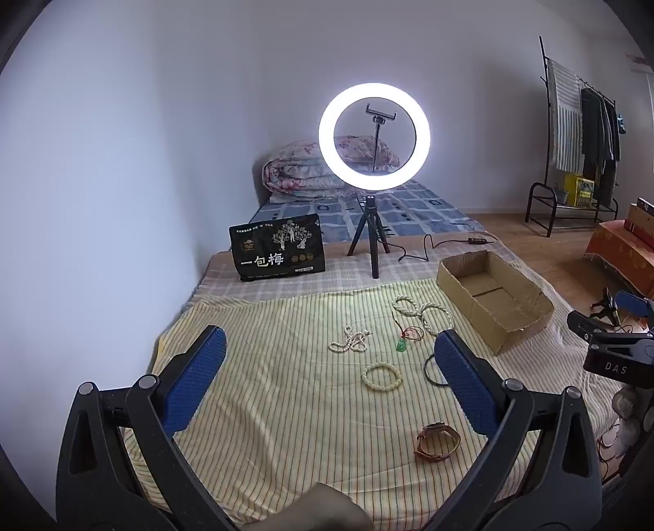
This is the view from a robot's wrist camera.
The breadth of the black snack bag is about 5.7 in.
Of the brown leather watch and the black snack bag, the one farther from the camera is the black snack bag.
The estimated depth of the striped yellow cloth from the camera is 13.7 in.
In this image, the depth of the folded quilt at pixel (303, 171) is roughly 49.8 in.
